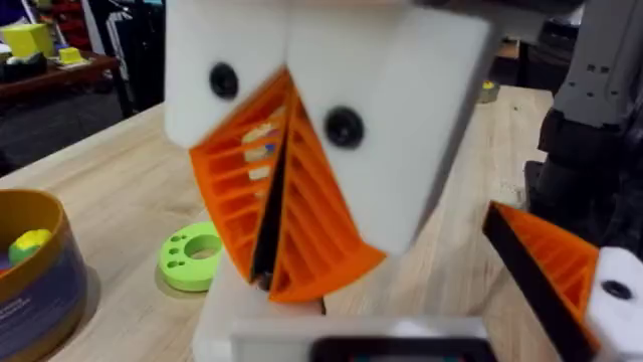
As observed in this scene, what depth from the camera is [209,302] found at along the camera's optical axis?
12.5cm

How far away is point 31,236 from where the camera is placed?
1.012 feet

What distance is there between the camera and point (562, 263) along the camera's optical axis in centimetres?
16.1

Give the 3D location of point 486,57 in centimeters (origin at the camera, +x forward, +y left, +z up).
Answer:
(8.4, -3.8, 2.9)

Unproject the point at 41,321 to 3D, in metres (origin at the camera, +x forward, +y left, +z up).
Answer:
(0.280, 0.213, -0.105)

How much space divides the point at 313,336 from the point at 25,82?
1514 mm

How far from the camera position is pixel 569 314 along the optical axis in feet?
0.446

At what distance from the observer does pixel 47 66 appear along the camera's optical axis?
133.9cm

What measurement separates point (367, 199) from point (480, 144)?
1.892ft

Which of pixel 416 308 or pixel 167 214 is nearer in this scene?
pixel 416 308

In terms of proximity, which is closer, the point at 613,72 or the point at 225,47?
the point at 225,47

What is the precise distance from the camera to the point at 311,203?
0.125 meters

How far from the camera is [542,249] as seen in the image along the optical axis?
0.167 meters

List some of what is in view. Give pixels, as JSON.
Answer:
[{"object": "holder", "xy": [251, 314]}]

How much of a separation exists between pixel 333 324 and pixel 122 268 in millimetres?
352

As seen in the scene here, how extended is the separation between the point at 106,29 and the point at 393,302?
2848 mm

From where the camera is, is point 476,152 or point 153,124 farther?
point 153,124

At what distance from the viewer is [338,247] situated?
0.130 meters
